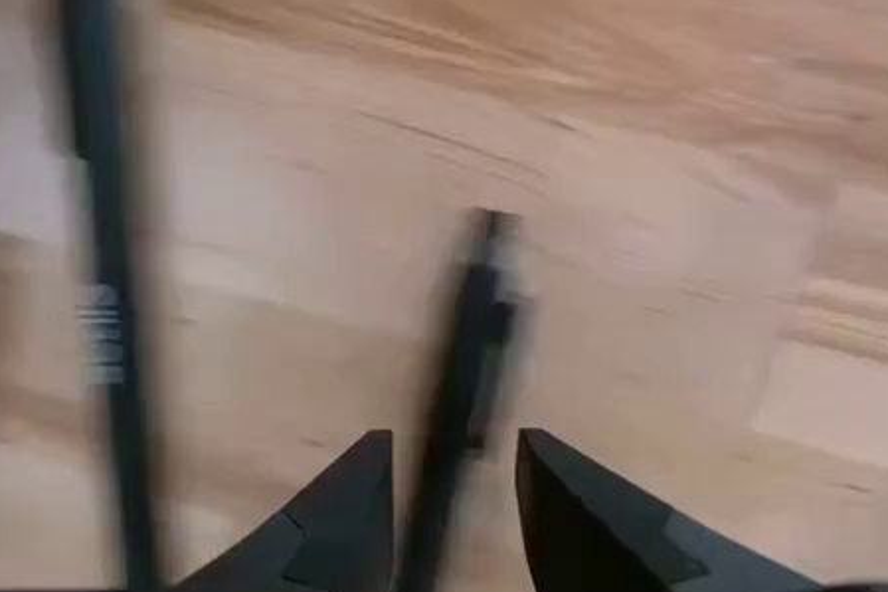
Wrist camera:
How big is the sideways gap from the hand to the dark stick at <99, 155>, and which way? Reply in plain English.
Best guess: 2.6 inches left.
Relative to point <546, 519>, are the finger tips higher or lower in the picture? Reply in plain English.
The finger tips are higher in the picture.
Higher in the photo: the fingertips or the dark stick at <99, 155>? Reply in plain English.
The dark stick at <99, 155> is higher in the photo.
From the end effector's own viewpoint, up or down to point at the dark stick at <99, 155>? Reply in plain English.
Move up in the image.
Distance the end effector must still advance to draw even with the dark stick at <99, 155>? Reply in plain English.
About 0.9 inches.
